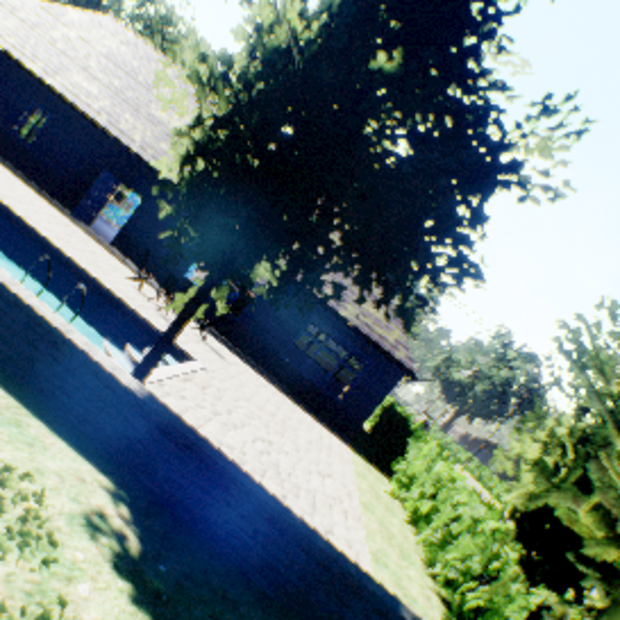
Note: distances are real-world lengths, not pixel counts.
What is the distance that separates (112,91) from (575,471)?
1167 inches

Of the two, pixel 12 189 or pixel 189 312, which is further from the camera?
pixel 12 189

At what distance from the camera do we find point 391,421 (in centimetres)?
3306

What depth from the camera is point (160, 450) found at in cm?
778

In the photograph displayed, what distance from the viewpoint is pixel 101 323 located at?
1806 centimetres

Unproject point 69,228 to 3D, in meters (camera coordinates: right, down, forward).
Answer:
(-8.08, -2.70, 23.53)

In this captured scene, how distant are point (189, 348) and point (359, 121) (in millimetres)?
11829

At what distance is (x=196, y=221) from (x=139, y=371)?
1997 mm

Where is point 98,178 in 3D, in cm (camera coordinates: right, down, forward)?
(-815, -499, 2722)

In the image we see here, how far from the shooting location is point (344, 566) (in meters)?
7.67

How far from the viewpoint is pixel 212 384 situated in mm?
16667

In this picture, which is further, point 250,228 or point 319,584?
point 250,228

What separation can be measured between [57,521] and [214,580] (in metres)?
1.95

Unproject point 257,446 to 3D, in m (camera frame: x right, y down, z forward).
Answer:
(-1.09, 2.71, 14.21)

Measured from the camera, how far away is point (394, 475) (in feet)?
78.1

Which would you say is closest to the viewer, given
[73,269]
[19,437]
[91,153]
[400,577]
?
[19,437]

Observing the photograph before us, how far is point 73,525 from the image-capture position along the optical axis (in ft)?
19.2

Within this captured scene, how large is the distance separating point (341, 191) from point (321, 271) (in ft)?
3.46

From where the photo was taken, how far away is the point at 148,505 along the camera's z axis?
7.44 m

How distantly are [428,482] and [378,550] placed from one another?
6.55 metres

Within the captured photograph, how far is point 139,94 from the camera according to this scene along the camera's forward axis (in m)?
30.6

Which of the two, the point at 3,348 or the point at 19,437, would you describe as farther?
the point at 3,348

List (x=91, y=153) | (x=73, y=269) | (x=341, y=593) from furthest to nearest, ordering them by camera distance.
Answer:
(x=91, y=153), (x=73, y=269), (x=341, y=593)
